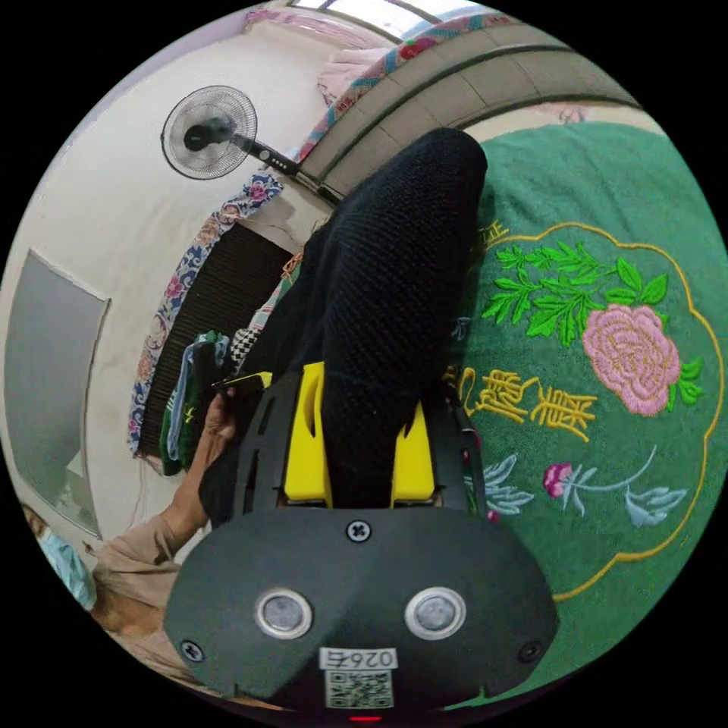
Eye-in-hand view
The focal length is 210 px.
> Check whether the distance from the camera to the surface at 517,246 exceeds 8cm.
Yes
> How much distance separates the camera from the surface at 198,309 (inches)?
Around 40.0in
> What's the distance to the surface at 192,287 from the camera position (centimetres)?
Around 96.5cm
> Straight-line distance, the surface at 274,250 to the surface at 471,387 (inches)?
Around 56.8in
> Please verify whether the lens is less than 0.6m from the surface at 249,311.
No
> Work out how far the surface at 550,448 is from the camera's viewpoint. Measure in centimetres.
Around 10.5cm
